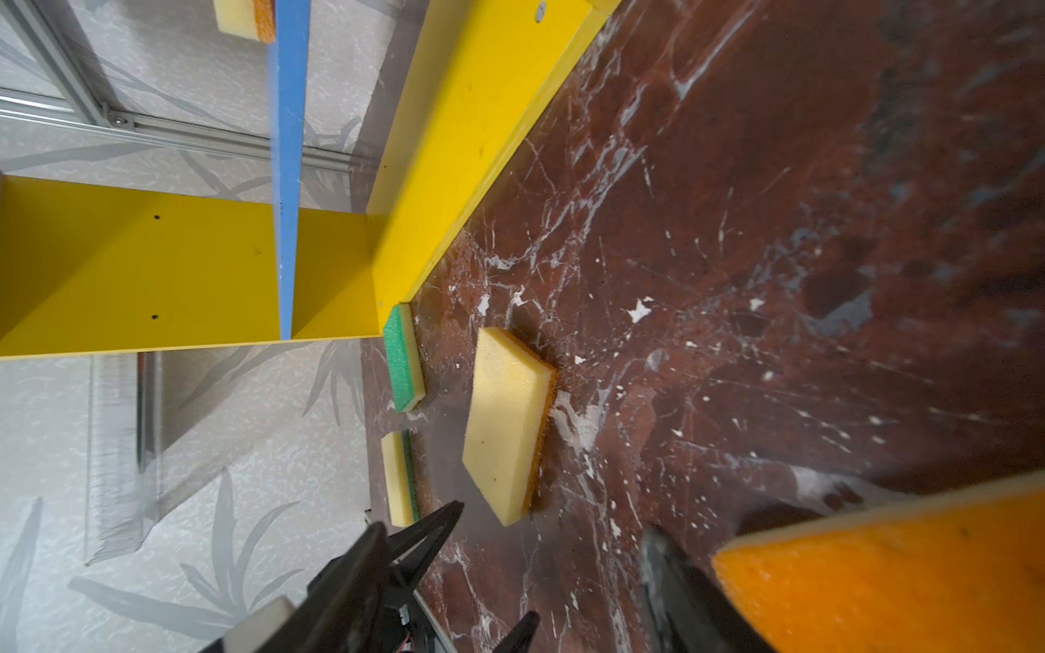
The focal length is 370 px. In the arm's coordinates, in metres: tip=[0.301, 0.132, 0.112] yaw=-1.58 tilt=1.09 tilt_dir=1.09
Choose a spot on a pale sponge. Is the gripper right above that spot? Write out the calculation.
Pale sponge: pixel (513, 384)
Going straight down, the gripper lands at: (726, 455)
Gap right in the image ≈ -0.123 m
Gap up in the image ≈ 0.009 m
Image right, in the arm's axes = (cos(yaw), sin(yaw)) = (cos(-1.58), sin(-1.58)) = (-0.009, -1.000)
Image up, in the arm's axes = (-sin(yaw), cos(yaw)) = (1.000, -0.009)
Move = gap right · image right + gap up · image up = -0.123 · (-0.009, -1.000) + 0.009 · (1.000, -0.009) = (0.010, 0.123) m
Goal = tip + move = (0.301, 0.132) + (0.010, 0.123) = (0.311, 0.255) m
Length of the move = √(0.010² + 0.123²) = 0.123 m
Lined up (within 0.02 m)? 0.123 ≥ 0.02, so no
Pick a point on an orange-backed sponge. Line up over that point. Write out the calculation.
Orange-backed sponge: pixel (241, 25)
Going straight down, the gripper lands at: (726, 455)
Gap right in the image ≈ -0.129 m
Gap up in the image ≈ 0.174 m
Image right, in the arm's axes = (cos(yaw), sin(yaw)) = (cos(-1.58), sin(-1.58)) = (-0.009, -1.000)
Image up, in the arm's axes = (-sin(yaw), cos(yaw)) = (1.000, -0.009)
Move = gap right · image right + gap up · image up = -0.129 · (-0.009, -1.000) + 0.174 · (1.000, -0.009) = (0.175, 0.127) m
Goal = tip + move = (0.301, 0.132) + (0.175, 0.127) = (0.476, 0.259) m
Length of the move = √(0.175² + 0.127²) = 0.216 m
Already lined up (within 0.02 m)? 0.216 ≥ 0.02, so no
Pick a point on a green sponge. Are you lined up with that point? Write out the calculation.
Green sponge: pixel (400, 343)
Going straight down, the gripper lands at: (726, 455)
Gap right in the image ≈ -0.382 m
Gap up in the image ≈ 0.015 m
Image right, in the arm's axes = (cos(yaw), sin(yaw)) = (cos(-1.58), sin(-1.58)) = (-0.009, -1.000)
Image up, in the arm's axes = (-sin(yaw), cos(yaw)) = (1.000, -0.009)
Move = gap right · image right + gap up · image up = -0.382 · (-0.009, -1.000) + 0.015 · (1.000, -0.009) = (0.018, 0.382) m
Goal = tip + move = (0.301, 0.132) + (0.018, 0.382) = (0.319, 0.514) m
Length of the move = √(0.018² + 0.382²) = 0.382 m
Lined up (within 0.02 m)? 0.382 ≥ 0.02, so no
